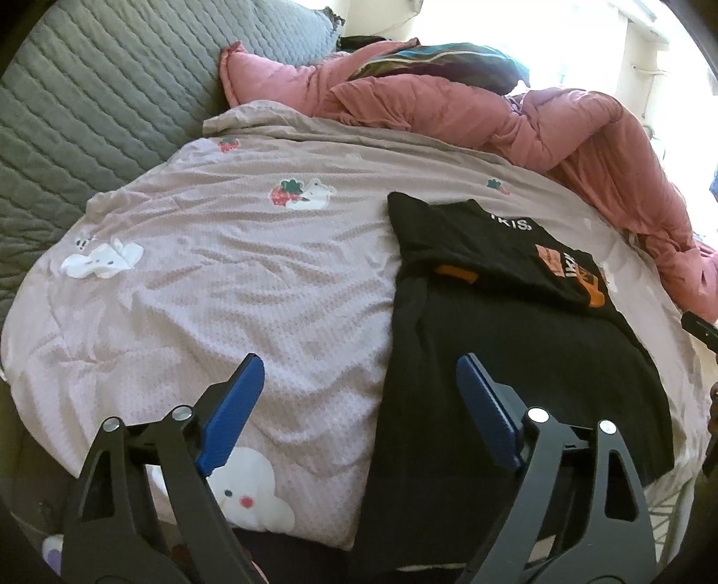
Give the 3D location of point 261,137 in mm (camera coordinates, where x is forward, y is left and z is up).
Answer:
(526, 215, 332)

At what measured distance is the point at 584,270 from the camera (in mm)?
335

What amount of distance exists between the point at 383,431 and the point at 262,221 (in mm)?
280

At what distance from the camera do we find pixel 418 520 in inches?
4.62

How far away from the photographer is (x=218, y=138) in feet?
1.65

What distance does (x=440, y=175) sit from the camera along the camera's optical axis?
1.673 ft

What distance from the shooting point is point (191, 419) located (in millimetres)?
64

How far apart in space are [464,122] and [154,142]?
28.40 inches

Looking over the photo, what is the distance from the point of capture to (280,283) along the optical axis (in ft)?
0.82

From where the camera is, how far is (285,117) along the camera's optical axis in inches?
21.38

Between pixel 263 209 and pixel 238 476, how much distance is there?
31.4 centimetres

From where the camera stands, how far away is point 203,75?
0.48m

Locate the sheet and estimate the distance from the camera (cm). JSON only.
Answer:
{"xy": [225, 292], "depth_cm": 23.1}

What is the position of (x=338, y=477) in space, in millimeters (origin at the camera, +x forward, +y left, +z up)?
(141, 13, -117)

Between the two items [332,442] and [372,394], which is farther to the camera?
[372,394]

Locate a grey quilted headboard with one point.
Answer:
(81, 103)

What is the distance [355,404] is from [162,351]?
0.15m

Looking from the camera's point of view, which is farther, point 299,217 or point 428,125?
point 428,125

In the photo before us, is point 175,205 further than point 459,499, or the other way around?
point 175,205
